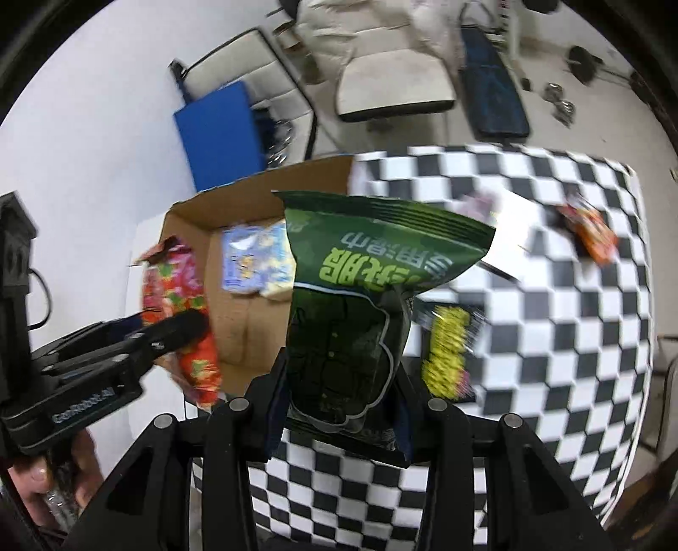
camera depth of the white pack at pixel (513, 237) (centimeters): 26.4
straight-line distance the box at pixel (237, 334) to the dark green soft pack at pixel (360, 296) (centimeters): 35.8
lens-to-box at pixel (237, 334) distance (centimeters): 39.2
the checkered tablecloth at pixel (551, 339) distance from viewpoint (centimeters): 23.5
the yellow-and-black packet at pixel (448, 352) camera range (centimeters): 26.7
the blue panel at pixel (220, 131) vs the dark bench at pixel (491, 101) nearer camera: blue panel
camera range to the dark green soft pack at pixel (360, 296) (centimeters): 8.3
